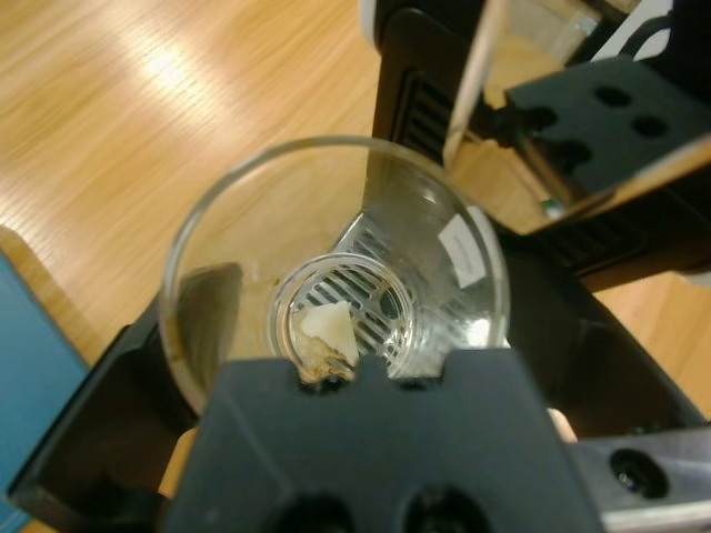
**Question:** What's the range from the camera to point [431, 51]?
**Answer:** 2.6 in

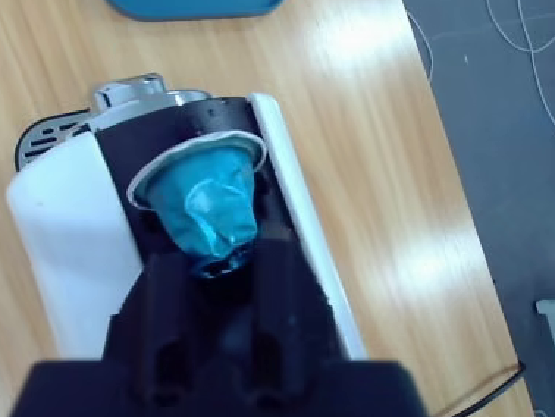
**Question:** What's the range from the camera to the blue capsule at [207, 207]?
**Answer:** 4.0 in

